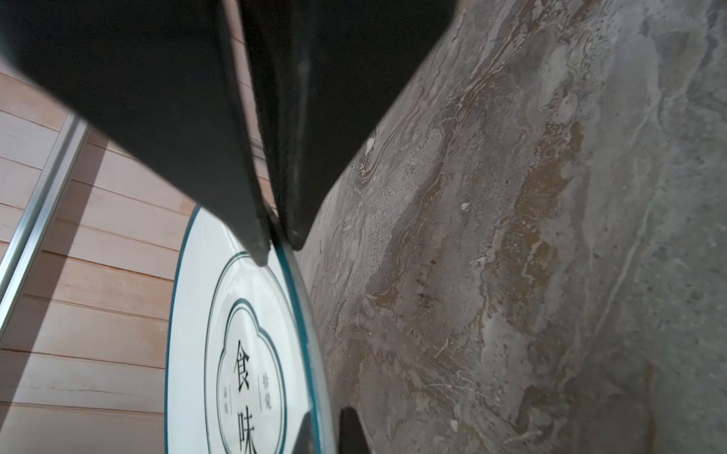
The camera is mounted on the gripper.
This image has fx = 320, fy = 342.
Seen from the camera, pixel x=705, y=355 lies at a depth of 0.14 m.
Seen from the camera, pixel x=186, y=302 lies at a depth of 0.19 m.
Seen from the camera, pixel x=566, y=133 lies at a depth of 0.21 m.
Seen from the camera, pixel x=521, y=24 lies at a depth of 0.27 m.
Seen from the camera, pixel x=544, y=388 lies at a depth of 0.17 m.
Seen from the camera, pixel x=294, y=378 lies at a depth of 0.11 m.
